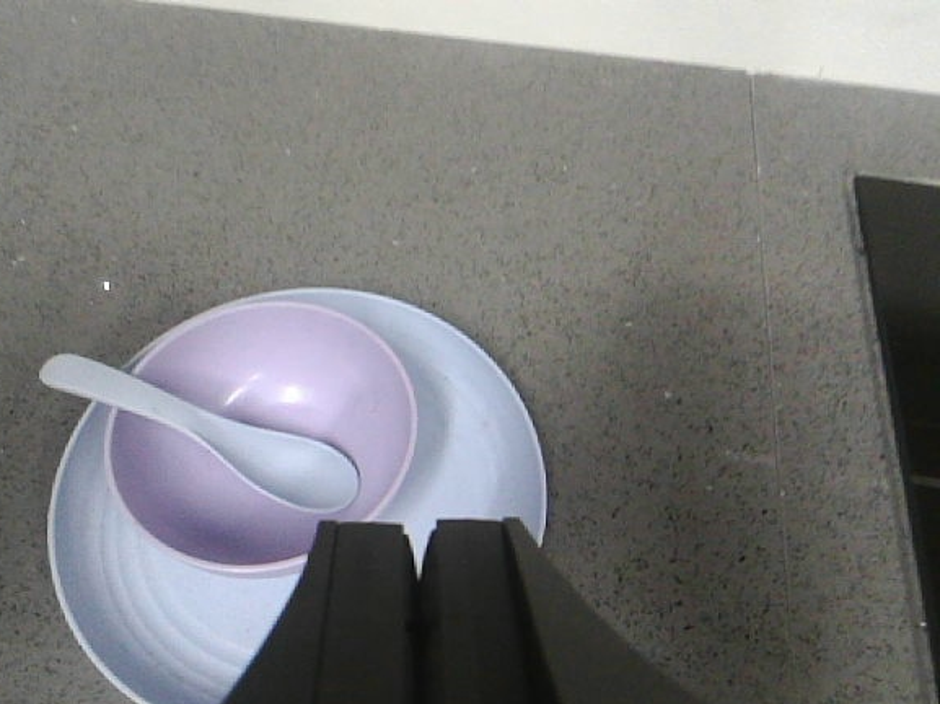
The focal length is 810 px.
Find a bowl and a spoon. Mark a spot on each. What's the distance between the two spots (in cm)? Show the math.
Bowl: pixel (294, 367), depth ≈ 40.1 cm
Spoon: pixel (294, 468), depth ≈ 38.4 cm
Difference across the image ≈ 4.8 cm
Depth difference = 40.1 - 38.4 = 1.7 cm
Total distance = √(difference across the image² + depth difference²) = √(4.8² + 1.7²) = 5.1 cm
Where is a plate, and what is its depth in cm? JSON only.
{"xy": [170, 628], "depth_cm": 34.3}
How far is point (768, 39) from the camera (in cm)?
56.5
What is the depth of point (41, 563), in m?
0.371
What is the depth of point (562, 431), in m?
0.412
